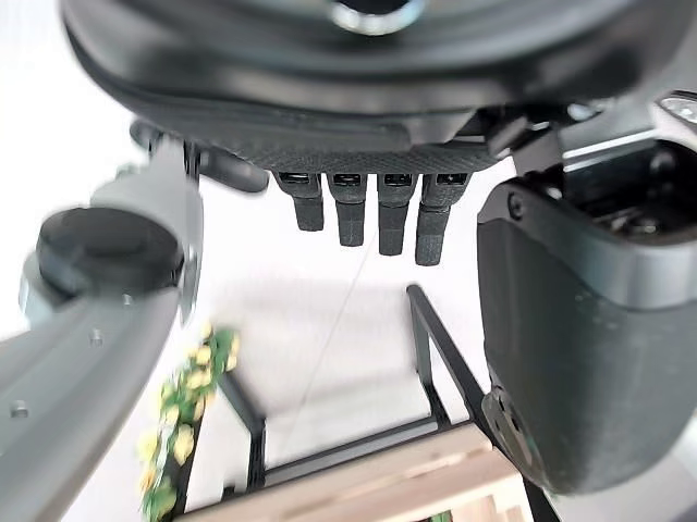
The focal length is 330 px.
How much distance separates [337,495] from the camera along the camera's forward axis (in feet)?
1.266

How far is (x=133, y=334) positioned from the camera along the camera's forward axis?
0.615ft

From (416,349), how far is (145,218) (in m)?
0.685

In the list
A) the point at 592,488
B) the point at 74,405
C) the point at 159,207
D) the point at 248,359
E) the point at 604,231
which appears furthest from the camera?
the point at 248,359

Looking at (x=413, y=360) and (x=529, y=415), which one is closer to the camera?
(x=529, y=415)

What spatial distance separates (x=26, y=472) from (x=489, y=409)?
172 millimetres

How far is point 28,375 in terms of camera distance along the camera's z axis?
0.146 m

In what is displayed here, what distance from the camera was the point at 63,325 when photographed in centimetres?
17.2

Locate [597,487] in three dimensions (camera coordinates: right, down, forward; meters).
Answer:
(0.049, 0.045, 0.069)

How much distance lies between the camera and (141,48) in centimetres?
4.2

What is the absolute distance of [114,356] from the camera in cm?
17.2

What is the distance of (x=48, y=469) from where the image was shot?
127mm

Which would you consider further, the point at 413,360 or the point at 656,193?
the point at 413,360

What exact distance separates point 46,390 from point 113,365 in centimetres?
2.8

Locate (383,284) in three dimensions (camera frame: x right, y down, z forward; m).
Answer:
(0.041, 0.026, 0.727)

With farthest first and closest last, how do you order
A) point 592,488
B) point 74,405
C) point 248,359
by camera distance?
point 248,359, point 74,405, point 592,488

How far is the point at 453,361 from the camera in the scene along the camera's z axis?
59.9 cm

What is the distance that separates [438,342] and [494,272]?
1.977 feet

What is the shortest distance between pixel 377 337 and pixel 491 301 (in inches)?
28.37

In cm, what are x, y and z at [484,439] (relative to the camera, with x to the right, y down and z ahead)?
(14.6, 20.6, 40.5)

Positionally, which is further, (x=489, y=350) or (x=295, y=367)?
(x=295, y=367)

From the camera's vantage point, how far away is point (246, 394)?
2.513ft

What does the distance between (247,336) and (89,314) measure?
540mm
